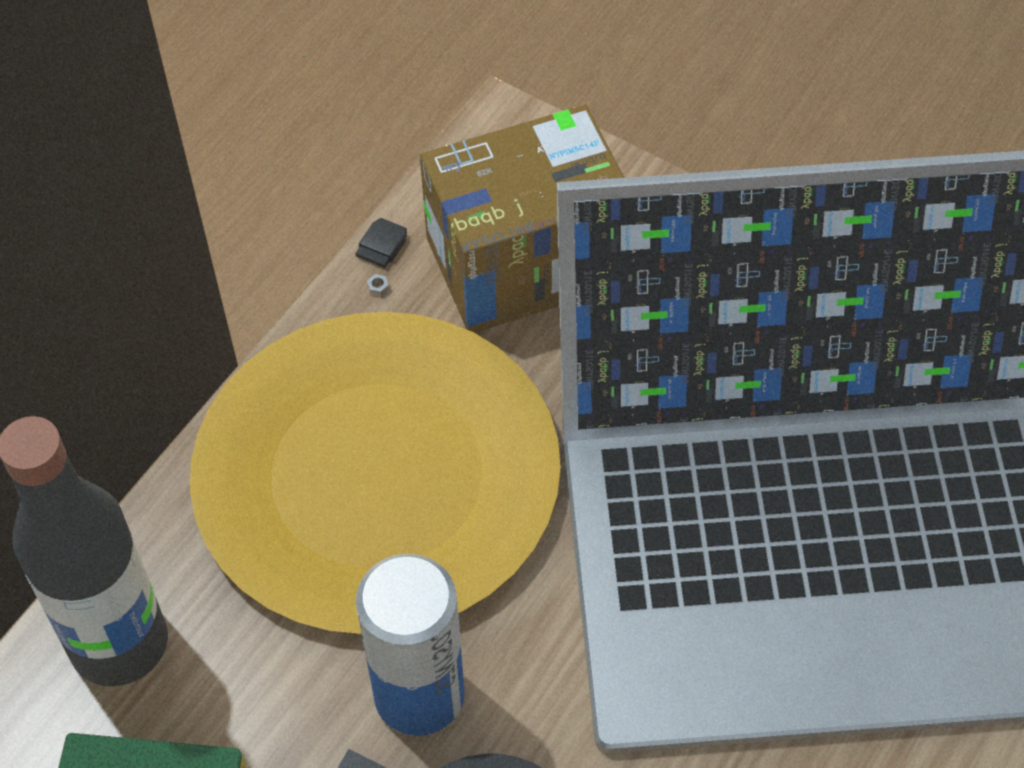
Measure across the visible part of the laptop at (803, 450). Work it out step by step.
True size ≈ 32.5 cm
Endpoints: (784, 167), (823, 736)
Apparent size = √((823 − 784)² + (736 − 167)²) = 570 px
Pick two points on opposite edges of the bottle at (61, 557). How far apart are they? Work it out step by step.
True size ≈ 5.8 cm
Endpoints: (26, 575), (127, 525)
Apparent size = √((127 − 26)² + (575 − 525)²) = 113 px
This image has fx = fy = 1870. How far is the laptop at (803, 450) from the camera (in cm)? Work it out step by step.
Depth = focal length × true size ÷ apparent size = 1870 × 32.5 ÷ 570 = 106.6 cm
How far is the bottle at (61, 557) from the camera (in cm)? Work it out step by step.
Depth = focal length × true size ÷ apparent size = 1870 × 5.8 ÷ 113 = 96.0 cm
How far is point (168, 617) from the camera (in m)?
1.126
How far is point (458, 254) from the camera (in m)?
1.176
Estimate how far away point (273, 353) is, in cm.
121.0
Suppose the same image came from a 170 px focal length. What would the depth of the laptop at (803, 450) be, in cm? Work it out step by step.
Depth = focal length × true size ÷ apparent size = 170 × 32.5 ÷ 570 = 9.7 cm
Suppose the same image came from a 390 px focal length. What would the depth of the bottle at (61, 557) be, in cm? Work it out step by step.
Depth = focal length × true size ÷ apparent size = 390 × 5.8 ÷ 113 = 20.0 cm
